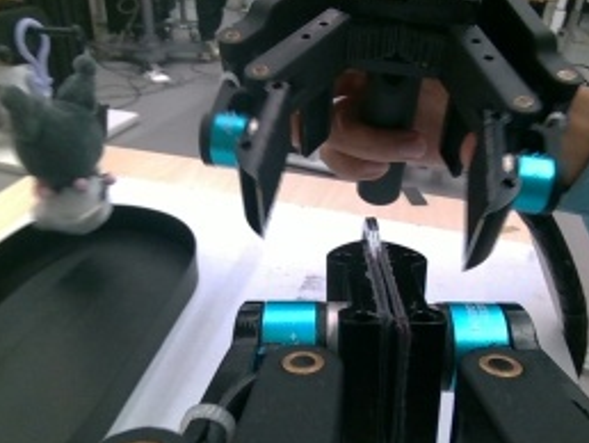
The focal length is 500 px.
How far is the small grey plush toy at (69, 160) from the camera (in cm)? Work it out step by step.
True span ≈ 10.0 cm
Endpoints: (52, 99), (89, 229)
Span in the image = √((89 - 52)² + (229 - 99)²) = 135 px
Depth = focal length × true span / span in the image = 500 × 10.0 / 135 = 37.0 cm
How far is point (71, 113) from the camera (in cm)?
36.7
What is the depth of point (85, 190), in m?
0.389
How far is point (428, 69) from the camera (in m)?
0.185
